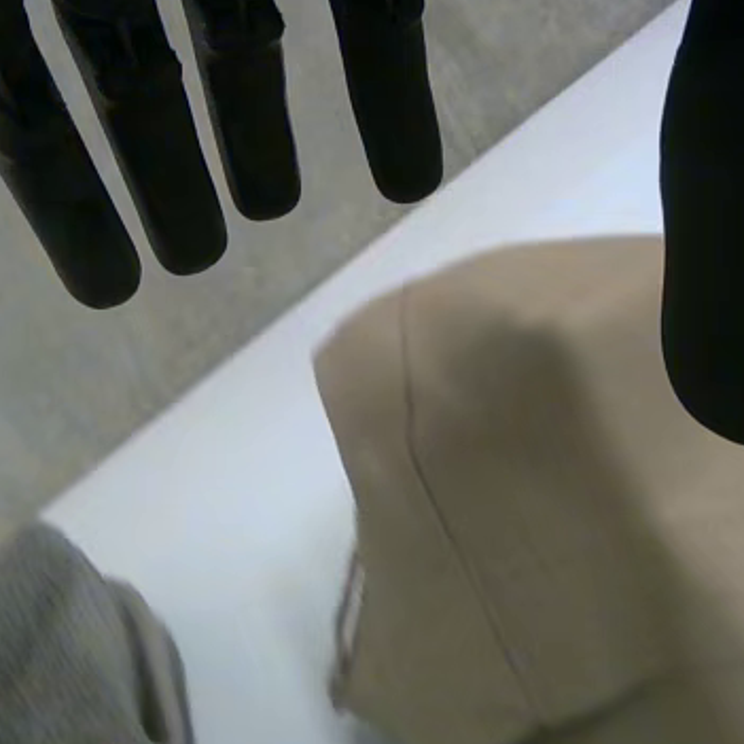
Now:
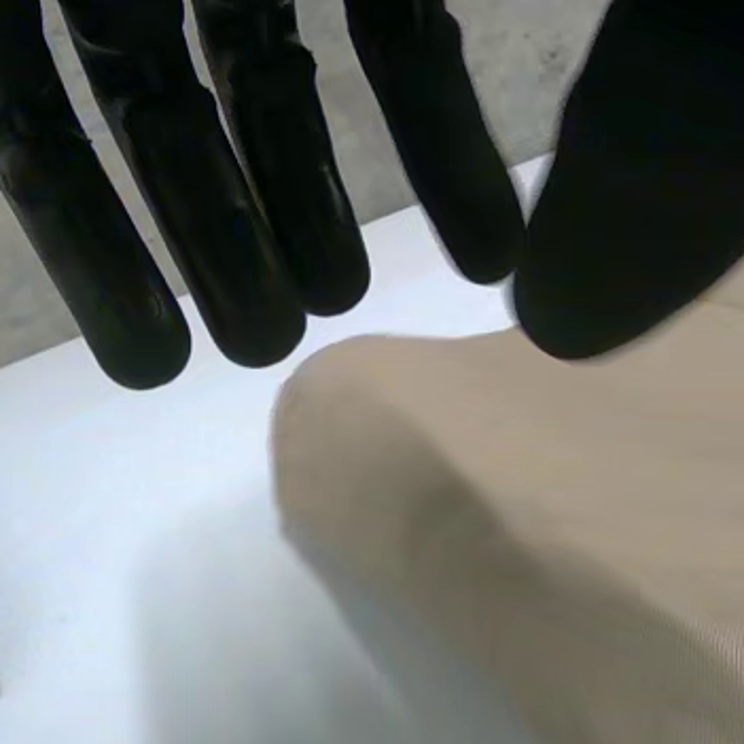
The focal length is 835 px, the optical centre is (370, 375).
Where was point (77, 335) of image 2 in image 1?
[248, 342]
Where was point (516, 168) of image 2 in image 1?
[622, 48]
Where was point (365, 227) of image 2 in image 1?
[491, 154]
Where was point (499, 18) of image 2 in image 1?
out of view
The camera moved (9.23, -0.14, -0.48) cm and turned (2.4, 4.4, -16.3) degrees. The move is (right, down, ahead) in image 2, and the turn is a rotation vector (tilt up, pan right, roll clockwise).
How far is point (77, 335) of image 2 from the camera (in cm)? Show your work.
Match in image 1: (248, 342)
Lens distortion: small
Corrected for the turn = (248, 342) rotated by (-2.4, -4.4, 16.3) degrees = (192, 334)
Parallax in x = 192 - 77 = 115 px
Pixels from centre = 192 - 370 = -178 px
Depth = (focal length * move right - pixels from centre * move ahead) / parallax = (835 * 9.23 - (-178) * (-0.48)) / 115 = (7707.05 - 85.44) / 115 = 7621.61 / 115 = 66.3 cm
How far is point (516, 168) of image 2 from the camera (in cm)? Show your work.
Match in image 1: (622, 48)
Lens distortion: small
Corrected for the turn = (622, 48) rotated by (-2.4, -4.4, 16.3) degrees = (625, 166)
Parallax in x = 625 - 516 = 109 px
Pixels from centre = 625 - 370 = 255 px
Depth = (focal length * move right - pixels from centre * move ahead) / parallax = (835 * 9.23 - 255 * (-0.48)) / 109 = (7707.05 - (-122.4)) / 109 = 7829.45 / 109 = 71.8 cm
